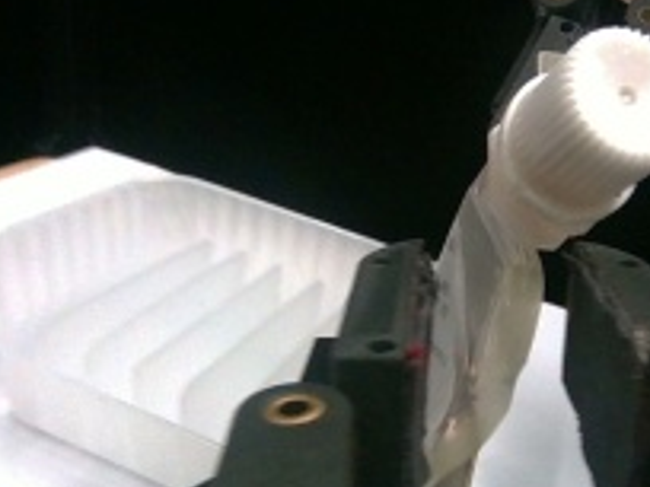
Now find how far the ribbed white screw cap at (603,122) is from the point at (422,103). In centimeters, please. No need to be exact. 85 cm
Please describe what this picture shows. A dark two-jawed gripper is positioned around a clear, flexible pouch with a ribbed white cap, beside a white tray with raised dividers on a white surface.
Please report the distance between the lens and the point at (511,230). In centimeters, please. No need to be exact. 10 cm
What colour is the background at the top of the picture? Black.
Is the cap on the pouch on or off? On the pouch.
